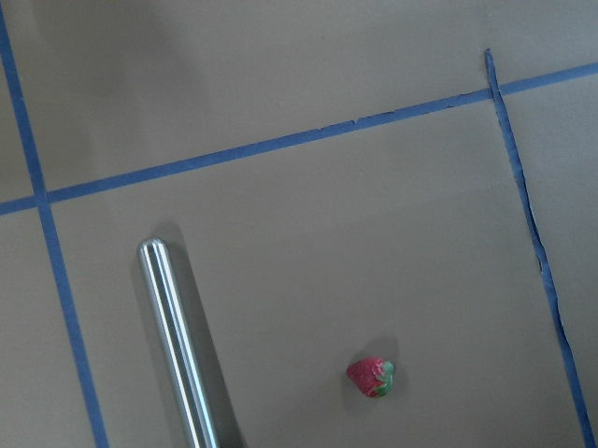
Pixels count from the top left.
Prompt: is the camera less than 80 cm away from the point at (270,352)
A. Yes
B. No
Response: A

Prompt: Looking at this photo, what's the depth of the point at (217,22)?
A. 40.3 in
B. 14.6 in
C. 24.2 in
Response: B

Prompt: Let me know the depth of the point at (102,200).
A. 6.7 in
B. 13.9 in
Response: B

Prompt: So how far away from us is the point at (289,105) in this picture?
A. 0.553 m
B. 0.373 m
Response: B

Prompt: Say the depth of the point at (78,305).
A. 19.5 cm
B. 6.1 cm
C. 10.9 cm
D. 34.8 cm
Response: D

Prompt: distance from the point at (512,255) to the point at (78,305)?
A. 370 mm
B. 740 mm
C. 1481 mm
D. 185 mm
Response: A

